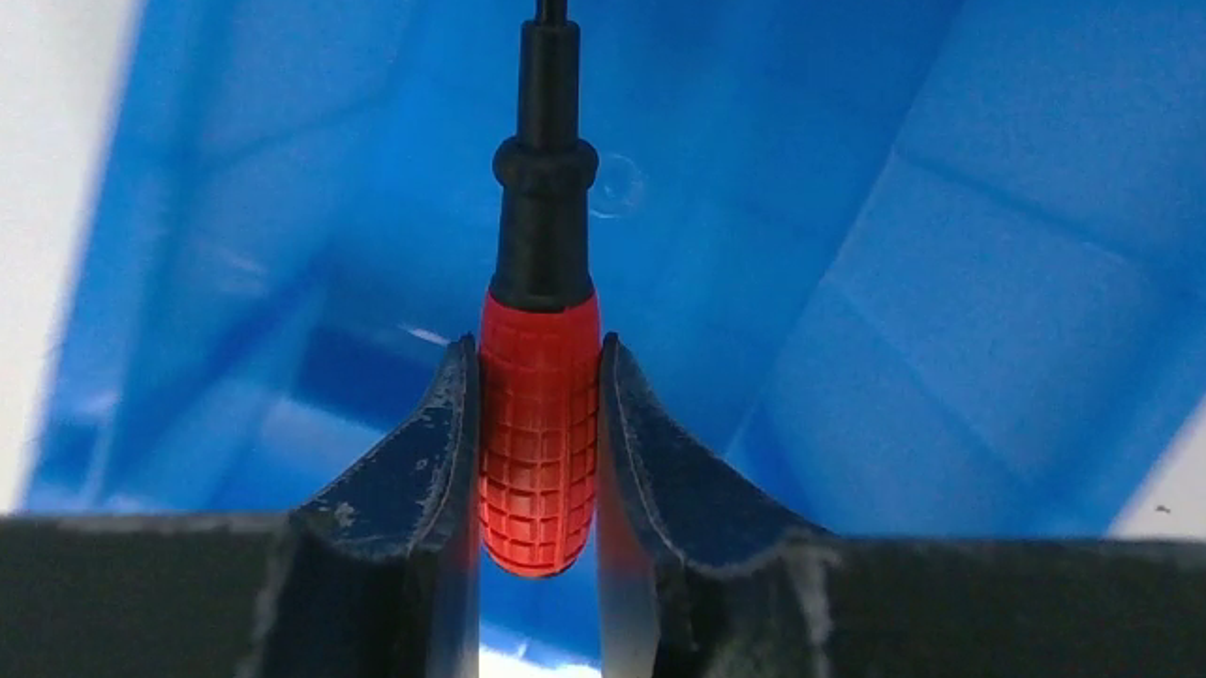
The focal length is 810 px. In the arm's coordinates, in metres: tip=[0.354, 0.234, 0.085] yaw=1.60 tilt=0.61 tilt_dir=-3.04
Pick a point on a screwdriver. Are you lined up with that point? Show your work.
Screwdriver: pixel (540, 307)
Going straight down, the gripper lands at: (546, 360)
Error right in the image ≈ 0.000 m
Error up in the image ≈ 0.017 m
Image right, in the arm's axes = (cos(yaw), sin(yaw)) = (cos(1.60), sin(1.60)) = (-0.029, 1.000)
Image up, in the arm's axes = (-sin(yaw), cos(yaw)) = (-1.000, -0.029)
Move = error right × image right + error up × image up = 0.000 × (-0.029, 1.000) + 0.017 × (-1.000, -0.029) = (-0.017, 0.000) m
Target = tip + move = (0.354, 0.234) + (-0.017, 0.000) = (0.337, 0.234) m
Length of the move = √((-0.017)² + 0.000²) = 0.017 m
Lined up (within 0.02 m)? 0.017 < 0.02, so yes
